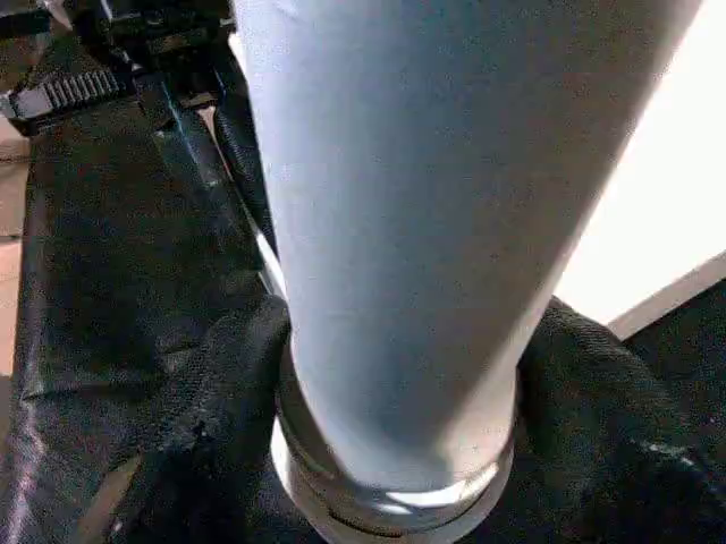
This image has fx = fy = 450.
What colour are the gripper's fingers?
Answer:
The gripper's fingers are black.
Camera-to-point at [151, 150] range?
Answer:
25 cm
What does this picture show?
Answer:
A close-up of a pale, tapered cylindrical object held between two dark gripper fingers, with black mechanical parts at the upper left and a bright white area at the right.
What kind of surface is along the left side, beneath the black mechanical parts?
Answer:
A dark, slightly shiny surface
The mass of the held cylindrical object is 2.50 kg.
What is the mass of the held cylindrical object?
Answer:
2.50 kg
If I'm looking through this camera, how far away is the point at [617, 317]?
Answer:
17 cm
